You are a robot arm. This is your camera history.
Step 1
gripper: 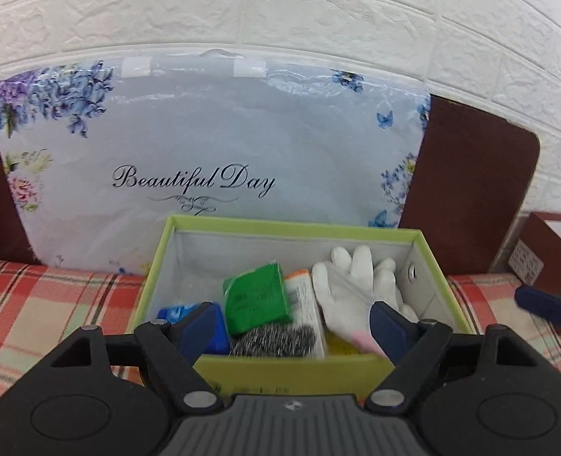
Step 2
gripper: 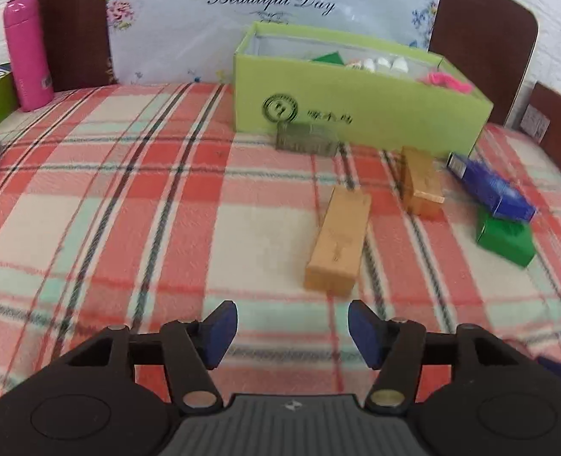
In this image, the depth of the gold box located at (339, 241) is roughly 20.2 cm.
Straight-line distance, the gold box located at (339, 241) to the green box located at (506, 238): 16.4 cm.
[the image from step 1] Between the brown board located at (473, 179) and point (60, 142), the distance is 47.6 cm.
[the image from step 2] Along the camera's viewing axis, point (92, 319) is 16.8 cm out.
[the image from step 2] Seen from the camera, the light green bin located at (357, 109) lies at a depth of 29.4 cm.
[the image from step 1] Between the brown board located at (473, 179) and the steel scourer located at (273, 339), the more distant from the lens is the brown board.
